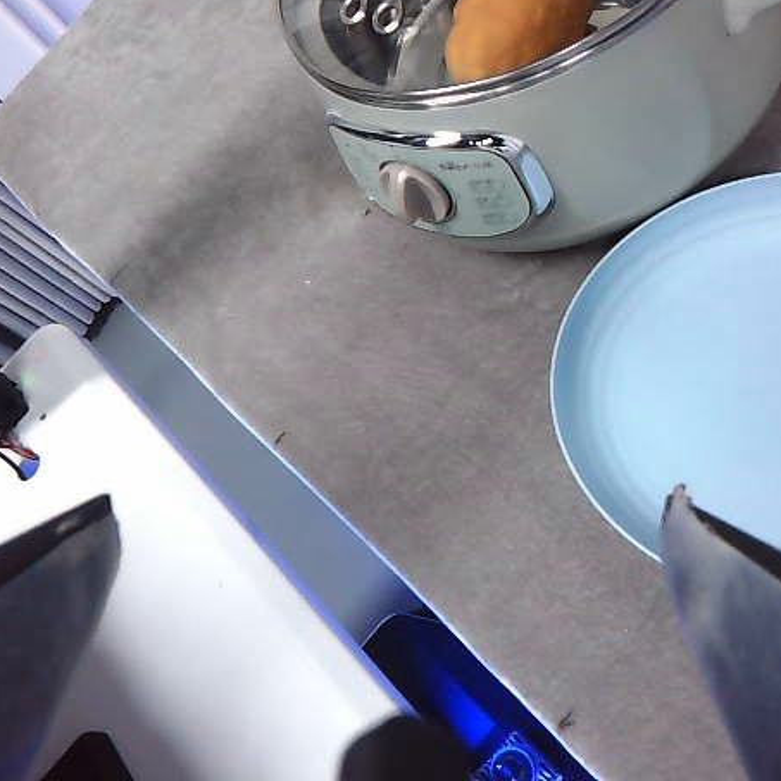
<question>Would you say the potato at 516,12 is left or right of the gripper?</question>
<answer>right</answer>
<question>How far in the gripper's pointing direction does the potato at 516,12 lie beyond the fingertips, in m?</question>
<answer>0.300</answer>
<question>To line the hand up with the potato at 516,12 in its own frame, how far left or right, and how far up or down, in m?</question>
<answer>0.061 to the right, 0.095 up</answer>
